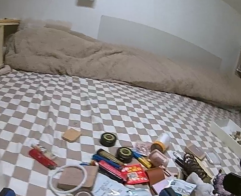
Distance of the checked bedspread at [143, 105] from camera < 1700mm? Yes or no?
yes
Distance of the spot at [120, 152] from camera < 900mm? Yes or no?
yes
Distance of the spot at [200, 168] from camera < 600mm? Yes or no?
yes
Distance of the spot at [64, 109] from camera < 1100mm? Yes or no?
yes
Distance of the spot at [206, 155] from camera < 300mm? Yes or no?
no
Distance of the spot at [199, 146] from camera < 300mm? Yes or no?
no
